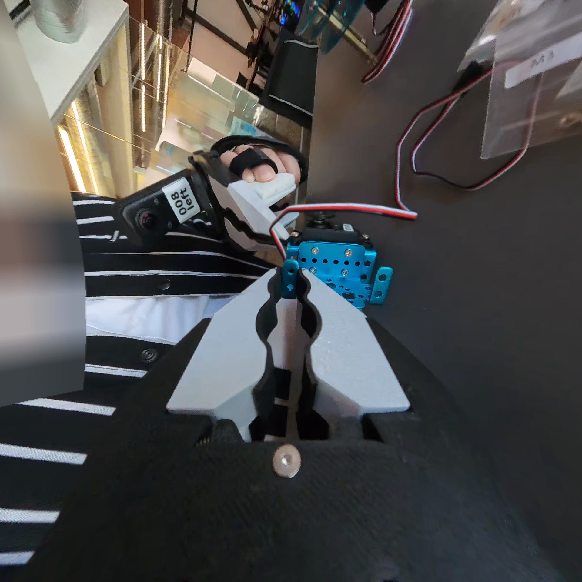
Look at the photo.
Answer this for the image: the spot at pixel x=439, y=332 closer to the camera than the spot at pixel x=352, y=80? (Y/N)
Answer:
Y
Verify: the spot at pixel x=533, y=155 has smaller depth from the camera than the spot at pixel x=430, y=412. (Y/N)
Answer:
N
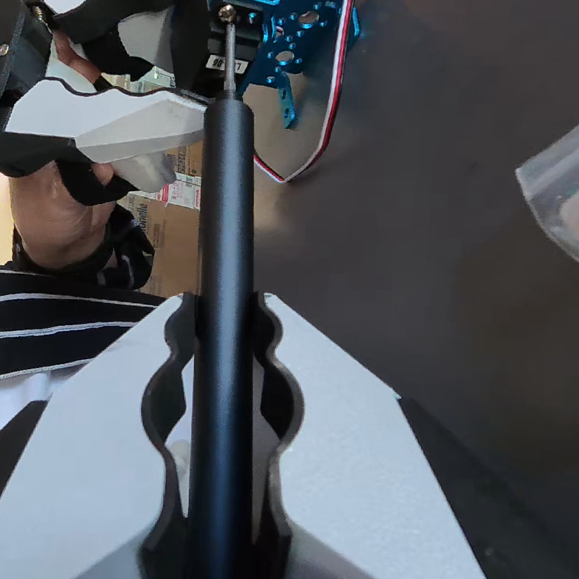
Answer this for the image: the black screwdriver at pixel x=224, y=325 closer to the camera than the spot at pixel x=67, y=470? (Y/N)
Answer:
N
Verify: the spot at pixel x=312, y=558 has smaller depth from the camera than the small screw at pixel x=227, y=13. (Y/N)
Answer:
Y
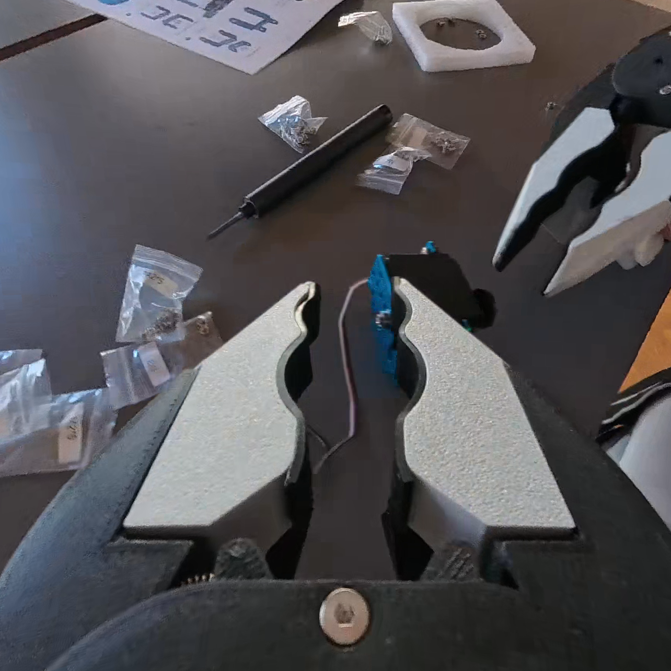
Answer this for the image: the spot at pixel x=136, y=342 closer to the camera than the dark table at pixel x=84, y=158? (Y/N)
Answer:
Y
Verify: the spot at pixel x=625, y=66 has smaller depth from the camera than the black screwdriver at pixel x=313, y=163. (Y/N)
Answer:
Y
